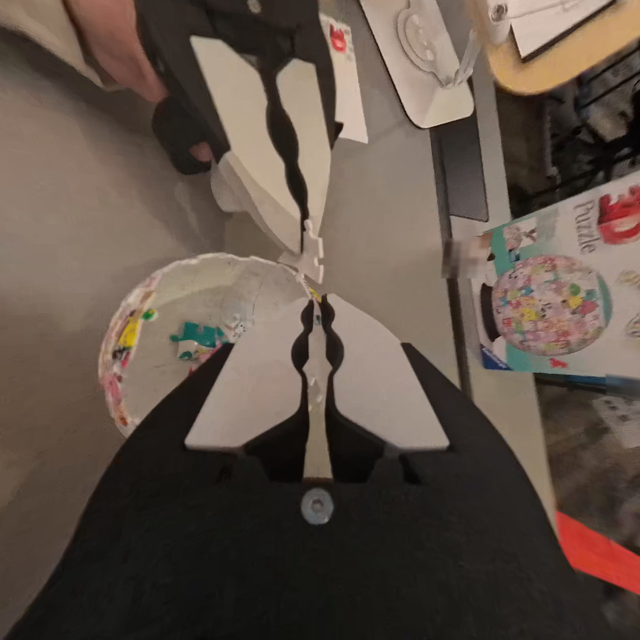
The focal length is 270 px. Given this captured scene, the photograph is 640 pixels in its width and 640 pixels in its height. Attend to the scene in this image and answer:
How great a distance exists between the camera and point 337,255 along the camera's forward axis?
0.968ft

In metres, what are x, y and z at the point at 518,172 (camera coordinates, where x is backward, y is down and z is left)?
(-1.796, -0.984, -1.330)

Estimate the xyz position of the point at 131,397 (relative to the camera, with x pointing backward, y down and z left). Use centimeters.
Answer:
(-11.3, 3.3, 7.9)

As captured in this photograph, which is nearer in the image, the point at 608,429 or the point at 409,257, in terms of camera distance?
the point at 409,257

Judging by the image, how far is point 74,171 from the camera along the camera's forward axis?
19.7cm

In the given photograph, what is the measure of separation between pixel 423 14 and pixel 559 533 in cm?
199.1

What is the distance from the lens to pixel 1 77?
18.3 centimetres

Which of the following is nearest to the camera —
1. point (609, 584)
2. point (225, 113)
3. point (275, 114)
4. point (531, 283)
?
point (225, 113)

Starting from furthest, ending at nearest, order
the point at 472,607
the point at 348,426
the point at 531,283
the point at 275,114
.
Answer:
the point at 531,283 → the point at 275,114 → the point at 348,426 → the point at 472,607

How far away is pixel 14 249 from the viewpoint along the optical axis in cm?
17.9

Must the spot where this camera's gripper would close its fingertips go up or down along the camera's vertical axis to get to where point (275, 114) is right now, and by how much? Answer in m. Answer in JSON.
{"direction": "up", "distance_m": 0.092}

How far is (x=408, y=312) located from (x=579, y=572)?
2435mm

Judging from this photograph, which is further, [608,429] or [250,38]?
[608,429]

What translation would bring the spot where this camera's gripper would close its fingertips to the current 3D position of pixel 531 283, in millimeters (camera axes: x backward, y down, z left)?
(-180, -34, -256)

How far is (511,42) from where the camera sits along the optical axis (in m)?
0.25

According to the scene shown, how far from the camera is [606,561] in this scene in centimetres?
115.4

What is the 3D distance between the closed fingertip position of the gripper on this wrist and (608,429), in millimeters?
2888

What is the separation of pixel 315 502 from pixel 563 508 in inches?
93.63

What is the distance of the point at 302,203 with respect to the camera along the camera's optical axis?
14.0 cm

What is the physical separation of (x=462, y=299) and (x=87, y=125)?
43.4 cm

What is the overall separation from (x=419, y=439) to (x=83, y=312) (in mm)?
235

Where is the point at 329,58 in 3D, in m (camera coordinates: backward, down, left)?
(-0.142, -0.139, -0.005)

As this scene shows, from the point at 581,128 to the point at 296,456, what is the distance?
333.9 cm

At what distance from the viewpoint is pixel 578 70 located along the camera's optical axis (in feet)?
0.79

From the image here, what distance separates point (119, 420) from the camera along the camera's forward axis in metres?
0.12

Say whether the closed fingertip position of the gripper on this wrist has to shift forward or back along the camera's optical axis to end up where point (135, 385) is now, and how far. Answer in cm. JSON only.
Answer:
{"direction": "back", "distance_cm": 2.9}

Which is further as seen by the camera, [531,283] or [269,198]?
[531,283]
